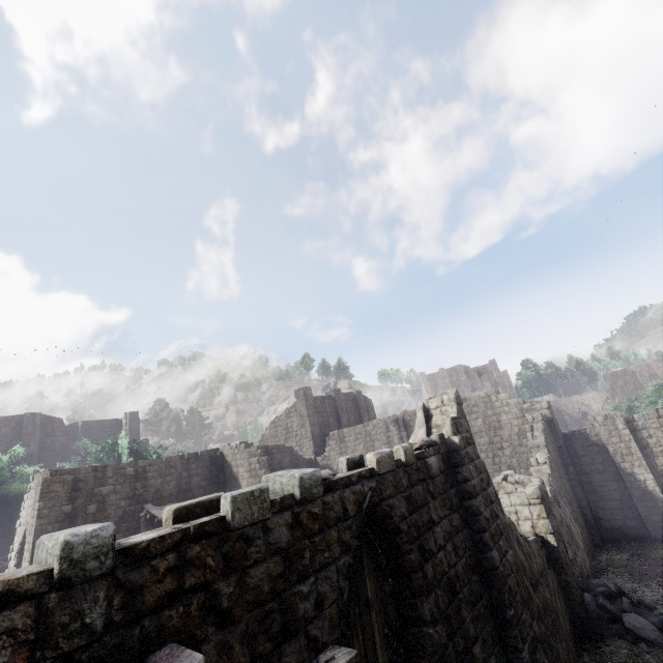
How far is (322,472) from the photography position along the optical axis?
16.5ft

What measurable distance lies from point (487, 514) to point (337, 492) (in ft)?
17.1

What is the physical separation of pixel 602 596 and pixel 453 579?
31.5 ft

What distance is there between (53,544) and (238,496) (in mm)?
1559

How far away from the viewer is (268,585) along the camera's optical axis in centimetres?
364

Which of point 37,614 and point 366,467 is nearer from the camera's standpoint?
point 37,614

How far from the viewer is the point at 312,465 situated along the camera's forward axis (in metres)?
30.8

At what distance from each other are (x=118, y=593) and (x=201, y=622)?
857 mm

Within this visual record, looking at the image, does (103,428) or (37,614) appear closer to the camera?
(37,614)

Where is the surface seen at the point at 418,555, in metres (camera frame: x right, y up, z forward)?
(1.54, -3.98, 5.89)

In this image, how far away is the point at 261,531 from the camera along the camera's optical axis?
3.77 m

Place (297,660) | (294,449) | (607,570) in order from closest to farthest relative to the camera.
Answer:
(297,660)
(607,570)
(294,449)

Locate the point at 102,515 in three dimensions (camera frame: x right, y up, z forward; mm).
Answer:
(-12611, -10106, 18219)

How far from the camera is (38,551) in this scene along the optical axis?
281 centimetres

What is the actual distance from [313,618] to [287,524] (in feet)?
3.61

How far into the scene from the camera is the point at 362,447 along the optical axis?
27.9 metres

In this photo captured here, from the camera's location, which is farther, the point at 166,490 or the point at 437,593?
the point at 166,490

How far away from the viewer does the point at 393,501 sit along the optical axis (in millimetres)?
5844

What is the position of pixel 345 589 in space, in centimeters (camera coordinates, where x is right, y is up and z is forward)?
(19, -344, 441)

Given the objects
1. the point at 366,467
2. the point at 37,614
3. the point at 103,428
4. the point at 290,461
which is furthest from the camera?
the point at 103,428

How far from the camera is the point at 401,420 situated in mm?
25594

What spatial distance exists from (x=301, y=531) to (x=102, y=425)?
52519 mm

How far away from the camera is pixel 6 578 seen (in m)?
2.37
